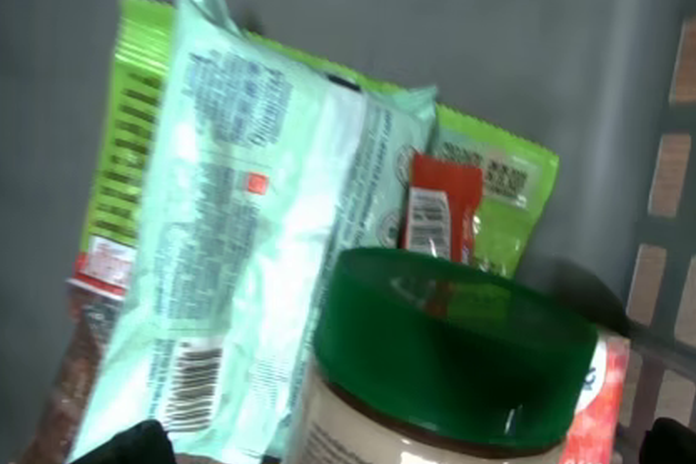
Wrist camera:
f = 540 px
How far away from the viewer does the barcode at pixel (429, 206) sit in meters? No need to be exact. Return JSON. -> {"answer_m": 0.17}
How far away from the viewer does the green cap sit in meters? No need to be exact. Return JSON. -> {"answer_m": 0.11}
Before I do anything, I need to know how wide the green cap is. Answer in meters. No need to be exact. Return JSON. -> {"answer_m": 0.06}
What is the direct line distance between the green cap at pixel (448, 346) and the barcode at pixel (429, 206) in meters? No need to be exact. Return JSON. -> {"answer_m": 0.07}
